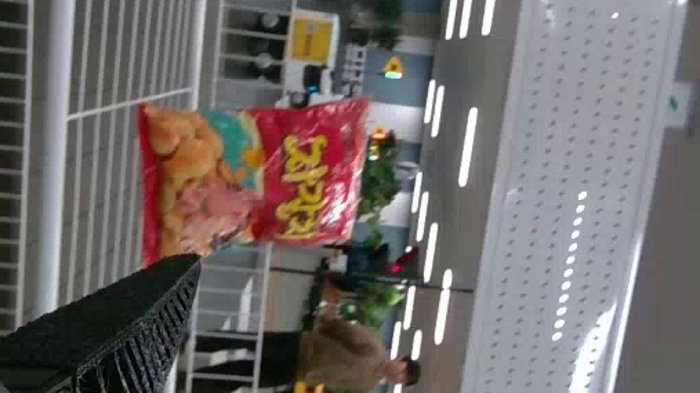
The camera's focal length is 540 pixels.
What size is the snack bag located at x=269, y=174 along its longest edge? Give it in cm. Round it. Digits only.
21
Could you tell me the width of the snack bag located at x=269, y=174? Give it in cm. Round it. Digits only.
14
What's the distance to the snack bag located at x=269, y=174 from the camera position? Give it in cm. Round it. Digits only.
52
